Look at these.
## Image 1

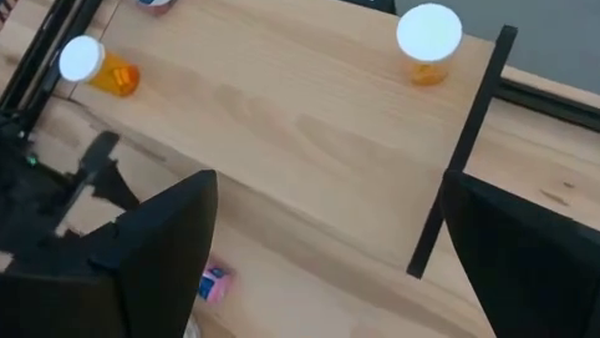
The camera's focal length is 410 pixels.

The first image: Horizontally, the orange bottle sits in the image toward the left.
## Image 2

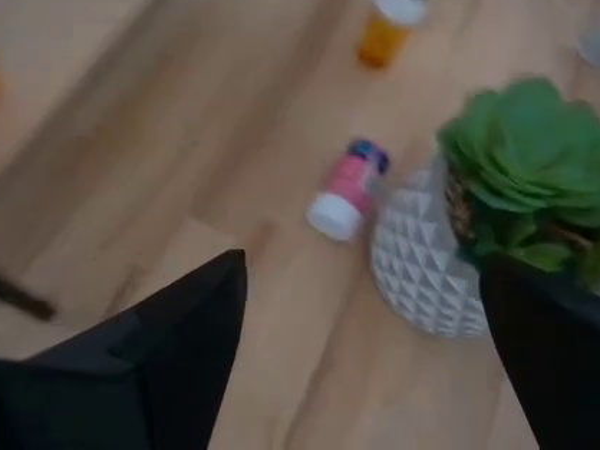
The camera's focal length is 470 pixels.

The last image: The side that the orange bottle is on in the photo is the right.
